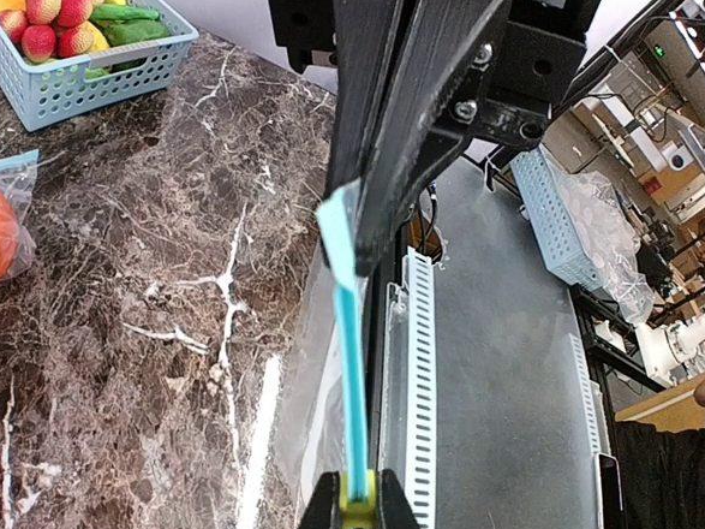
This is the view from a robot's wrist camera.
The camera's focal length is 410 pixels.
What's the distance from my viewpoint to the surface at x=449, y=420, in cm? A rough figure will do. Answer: 40 cm.
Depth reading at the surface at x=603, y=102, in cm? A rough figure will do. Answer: 62 cm or so.
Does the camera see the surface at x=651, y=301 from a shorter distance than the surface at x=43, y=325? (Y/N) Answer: N
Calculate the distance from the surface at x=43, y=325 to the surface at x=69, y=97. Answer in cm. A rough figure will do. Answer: Roughly 22 cm.
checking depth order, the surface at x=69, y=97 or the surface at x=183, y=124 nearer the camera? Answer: The closer one is the surface at x=69, y=97.
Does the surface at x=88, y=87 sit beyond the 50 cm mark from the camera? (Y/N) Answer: N
